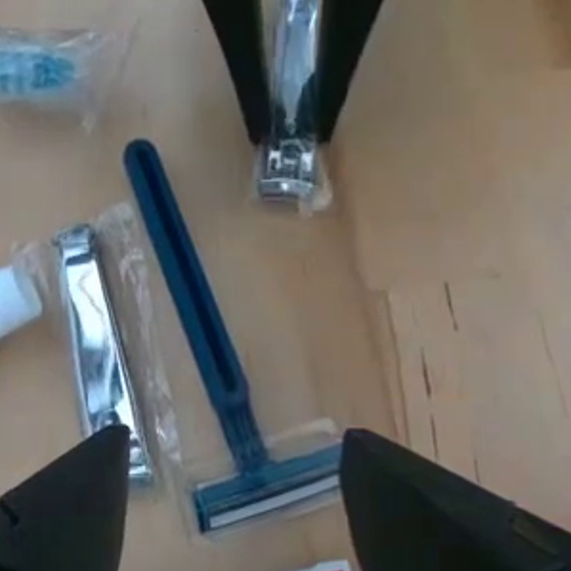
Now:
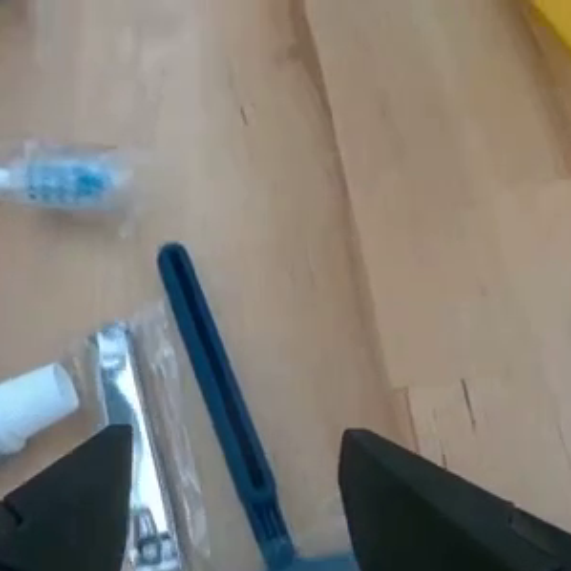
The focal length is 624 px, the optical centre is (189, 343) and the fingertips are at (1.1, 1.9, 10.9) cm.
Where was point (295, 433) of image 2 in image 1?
[268, 337]
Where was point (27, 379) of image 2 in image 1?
out of view
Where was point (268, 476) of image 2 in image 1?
[240, 380]
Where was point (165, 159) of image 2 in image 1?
[130, 40]
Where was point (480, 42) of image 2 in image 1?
out of view
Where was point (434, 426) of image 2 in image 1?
[414, 332]
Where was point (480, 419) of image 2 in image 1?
[462, 324]
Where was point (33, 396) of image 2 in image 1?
out of view
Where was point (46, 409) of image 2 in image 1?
[9, 317]
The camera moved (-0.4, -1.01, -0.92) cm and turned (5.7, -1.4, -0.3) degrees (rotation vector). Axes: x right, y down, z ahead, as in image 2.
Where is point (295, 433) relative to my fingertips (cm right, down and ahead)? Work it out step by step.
Match in image 1: (268, 337)
Lens distortion: small
Without the rotation = (268, 337) rotated by (-5.7, 1.4, 0.3) degrees = (284, 400)
Shift in y = 400 − 433 = -33 px
Pixels from centre = 400 − 343 = 57 px
Depth = (focal length × move down − pixels from centre × move ahead) / shift = (624 × (-1.01) − 57 × (-0.92)) / (-33) = (-630.24 − (-52.44)) / (-33) = -577.8 / (-33) = 17.5 cm
Right of the camera = (x − centre x) × depth / focal length = (295 − 189) × 17.5 / 624 = 3.0 cm
Down from the camera = (y − centre y) × depth / focal length = (433 − 343) × 17.5 / 624 = 2.5 cm
From the fingertips = (right, down, depth) − fingertips = (3.0, 2.5, 17.5) − (1.1, 1.9, 10.9) = (1.9, 0.6, 6.6) cm
Would closing now pinch that exact spot? no
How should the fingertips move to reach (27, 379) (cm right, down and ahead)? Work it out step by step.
Match in image 1: out of view, so can't triangulate
Depth by eye ≈ 17.7 cm
Right of the camera = (x − centre x) × depth / focal length = (27 − 189) × 17.7 / 624 = -4.6 cm
Down from the camera = (y − centre y) × depth / focal length = (379 − 343) × 17.7 / 624 = 1.0 cm
From the fingertips = (right, down, depth) − fingertips = (-4.6, 1.0, 17.7) − (1.1, 1.9, 10.9) = (-5.7, -0.9, 6.8) cm
Would closing now pinch that exact spot? no
